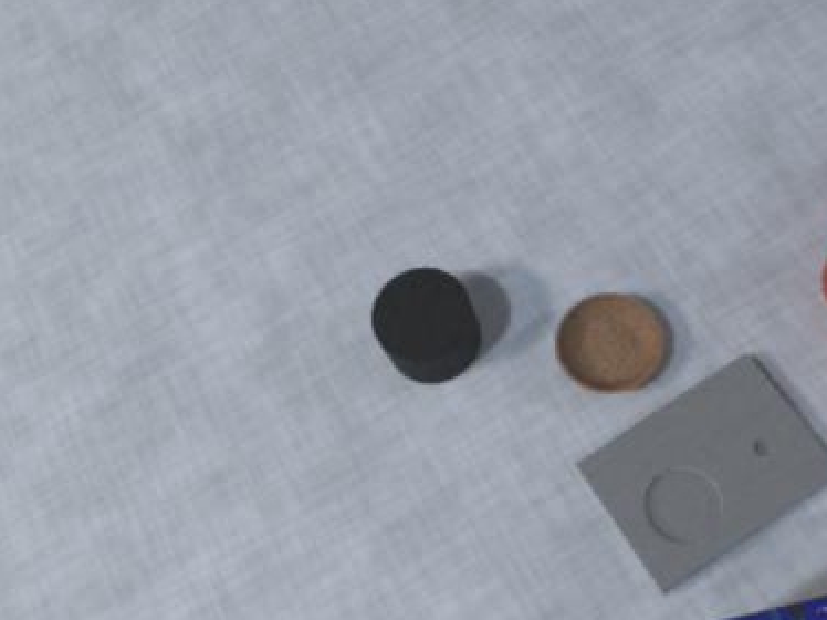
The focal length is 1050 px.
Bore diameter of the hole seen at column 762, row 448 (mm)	9
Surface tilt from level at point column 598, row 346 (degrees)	0
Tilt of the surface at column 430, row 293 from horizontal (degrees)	0
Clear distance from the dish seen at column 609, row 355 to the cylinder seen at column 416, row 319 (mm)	46
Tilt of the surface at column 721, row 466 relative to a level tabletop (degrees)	1
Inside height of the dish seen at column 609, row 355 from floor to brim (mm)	13
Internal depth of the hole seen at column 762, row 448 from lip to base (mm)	7
